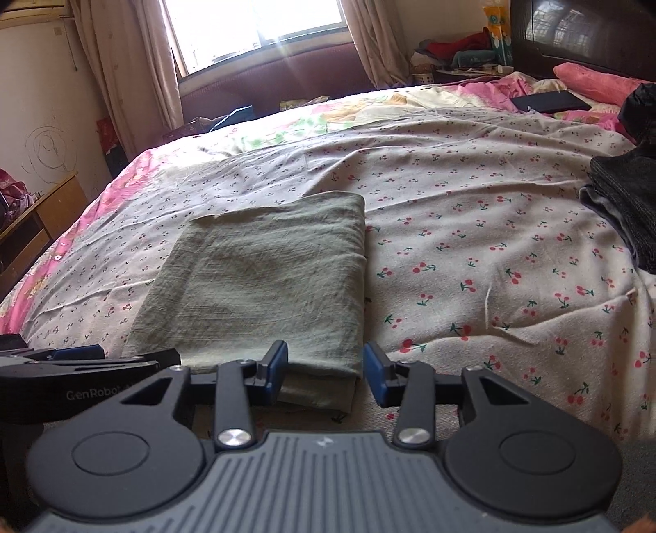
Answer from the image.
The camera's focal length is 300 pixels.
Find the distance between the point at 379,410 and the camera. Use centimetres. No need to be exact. Maybe 16 cm.
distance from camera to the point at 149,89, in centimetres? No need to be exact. I'd estimate 169 cm.
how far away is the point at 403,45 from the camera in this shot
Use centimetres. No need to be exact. 167 cm, roughly.
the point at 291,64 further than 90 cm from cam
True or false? True.
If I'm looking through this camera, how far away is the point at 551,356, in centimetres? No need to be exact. Close to 16 cm.
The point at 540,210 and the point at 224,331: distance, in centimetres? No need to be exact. About 34 cm, straight-line.
